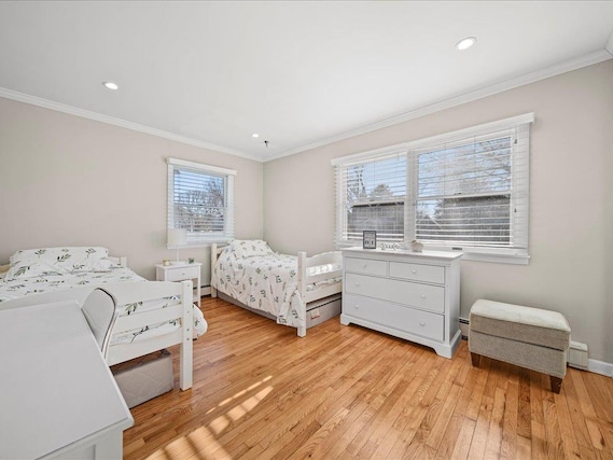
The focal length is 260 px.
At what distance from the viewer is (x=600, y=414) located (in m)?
1.62

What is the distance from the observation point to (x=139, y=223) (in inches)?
133

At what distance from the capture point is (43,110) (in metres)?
2.70

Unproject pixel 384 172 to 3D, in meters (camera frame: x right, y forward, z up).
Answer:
(0.98, 3.30, 0.73)

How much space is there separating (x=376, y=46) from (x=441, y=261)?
182cm

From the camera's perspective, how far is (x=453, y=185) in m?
2.76

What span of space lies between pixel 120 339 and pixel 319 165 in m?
3.26

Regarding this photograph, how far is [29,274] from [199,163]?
94.1 inches

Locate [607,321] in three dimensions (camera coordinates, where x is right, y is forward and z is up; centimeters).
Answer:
(230, 205, -70)

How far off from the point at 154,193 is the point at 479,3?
12.5 feet

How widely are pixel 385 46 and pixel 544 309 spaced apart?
252 cm

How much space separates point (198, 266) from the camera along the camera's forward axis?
11.8 ft

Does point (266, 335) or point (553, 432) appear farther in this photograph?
point (266, 335)

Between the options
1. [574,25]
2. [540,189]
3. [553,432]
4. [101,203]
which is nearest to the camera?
[553,432]

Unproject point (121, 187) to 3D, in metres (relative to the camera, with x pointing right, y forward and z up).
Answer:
(-2.40, 3.23, 0.54)

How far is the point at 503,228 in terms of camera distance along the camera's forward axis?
2.49 meters

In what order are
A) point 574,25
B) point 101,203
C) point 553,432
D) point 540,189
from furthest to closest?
point 101,203 > point 540,189 > point 574,25 > point 553,432

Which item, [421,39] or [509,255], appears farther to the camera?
[509,255]

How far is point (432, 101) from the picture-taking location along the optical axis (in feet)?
9.09

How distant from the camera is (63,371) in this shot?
0.57 meters

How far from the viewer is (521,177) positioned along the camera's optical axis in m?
2.38

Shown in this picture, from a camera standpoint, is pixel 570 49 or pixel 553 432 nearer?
pixel 553 432

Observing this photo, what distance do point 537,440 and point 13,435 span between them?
84.5 inches
